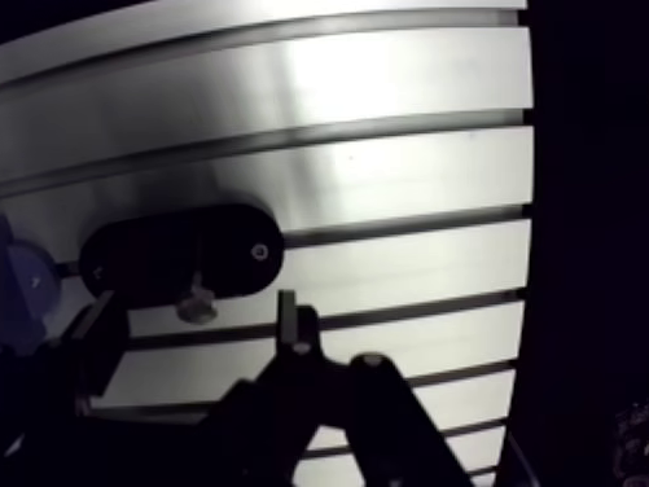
When point (283, 143) and point (596, 262) are compared by camera distance, the farther is point (596, 262).
Looking at point (0, 249) and point (469, 310), what sits nearer the lens is point (0, 249).
In this photo, of point (73, 79) and point (474, 373), the more distant one is point (474, 373).
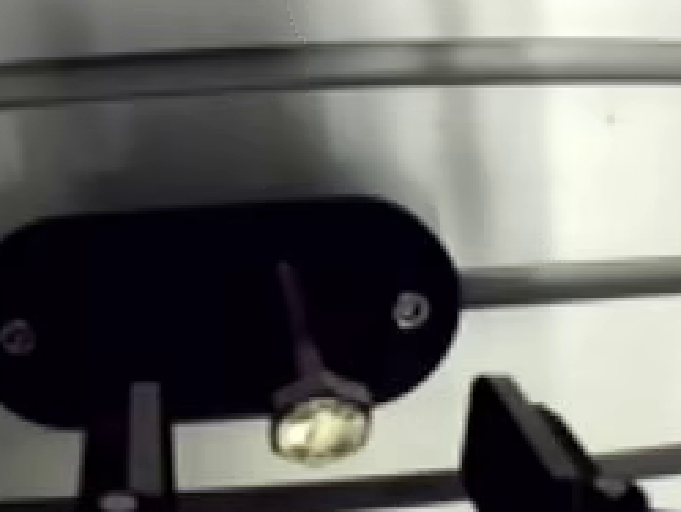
In this photo, of point (345, 398) and point (296, 61), the more distant one is point (296, 61).
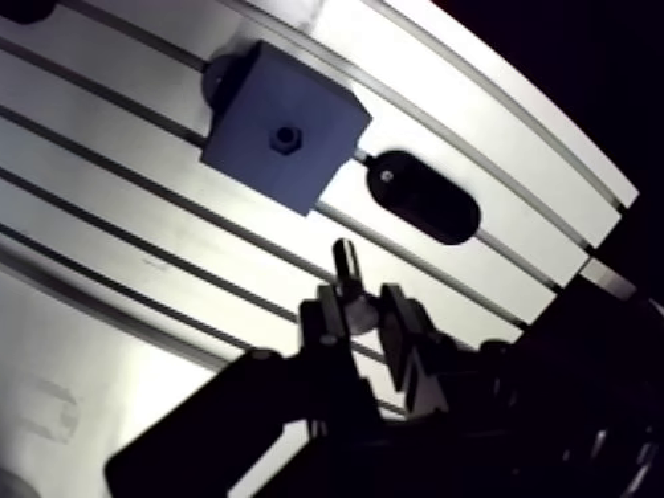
In this photo, of point (247, 319) and point (292, 37), the more distant one is point (247, 319).
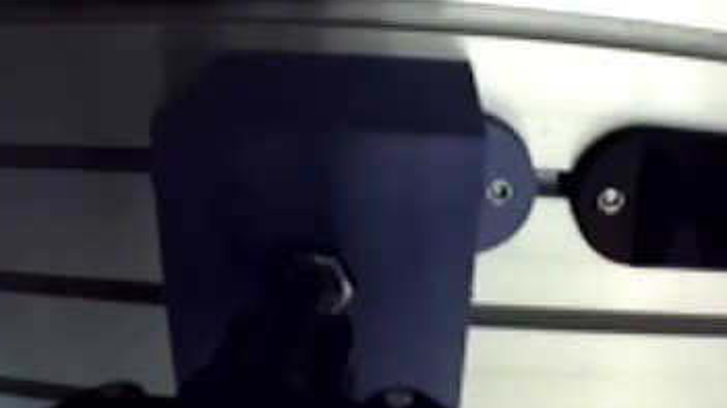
In this photo, of point (589, 301) and point (431, 290), the more distant one is point (589, 301).
